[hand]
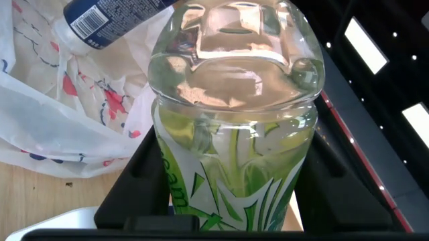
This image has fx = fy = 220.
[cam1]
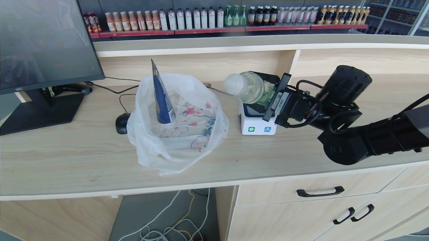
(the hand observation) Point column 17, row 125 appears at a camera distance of 14.7cm.
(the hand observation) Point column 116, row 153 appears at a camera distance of 21.2cm.
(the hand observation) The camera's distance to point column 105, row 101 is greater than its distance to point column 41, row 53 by 6.9cm.
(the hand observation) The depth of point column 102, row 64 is 31.7cm.
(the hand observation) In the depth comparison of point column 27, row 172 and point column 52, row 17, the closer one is point column 27, row 172.
